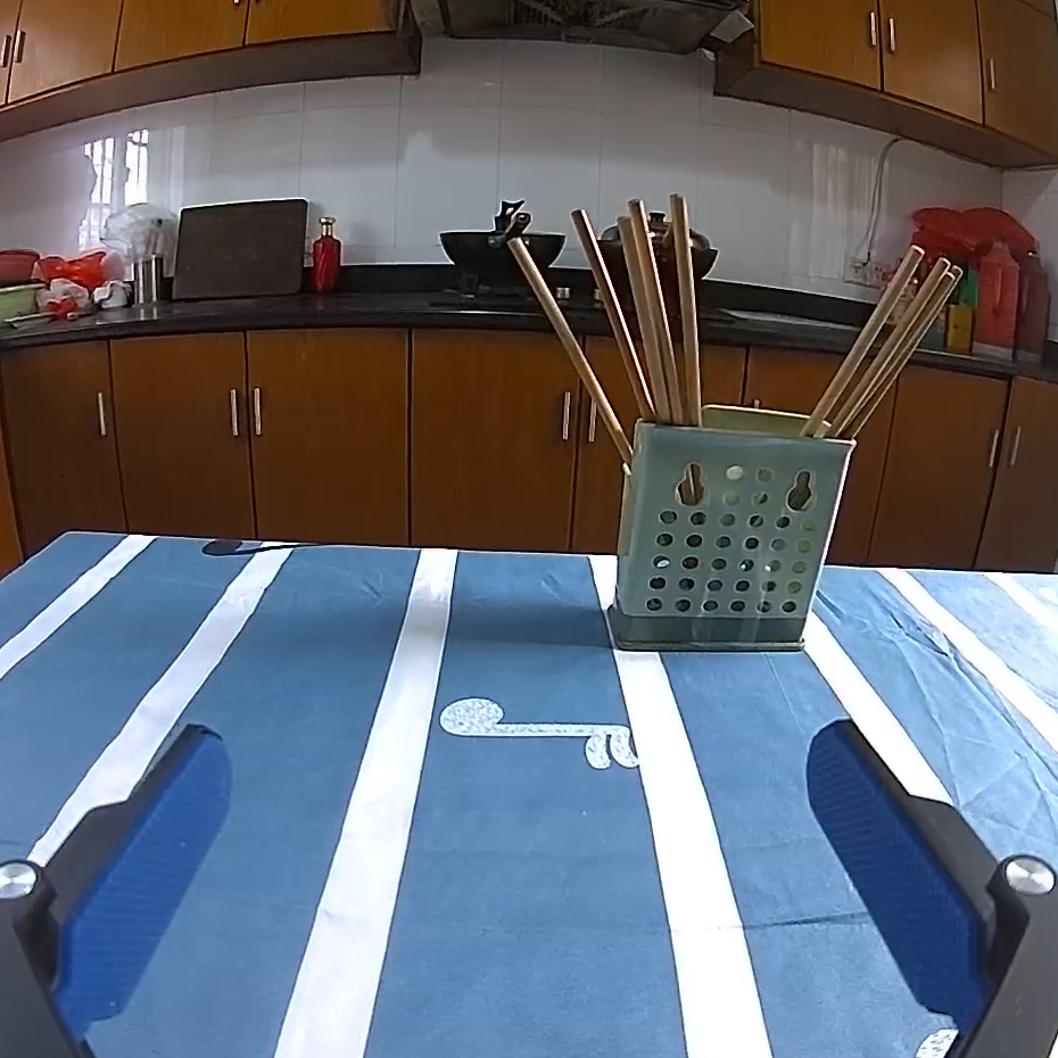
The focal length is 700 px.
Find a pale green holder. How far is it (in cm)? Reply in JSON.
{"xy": [729, 507], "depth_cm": 39.0}
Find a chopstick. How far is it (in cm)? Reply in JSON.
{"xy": [692, 358], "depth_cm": 34.2}
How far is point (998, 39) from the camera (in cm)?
130.7
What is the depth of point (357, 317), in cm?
143.3
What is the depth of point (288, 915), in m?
0.22
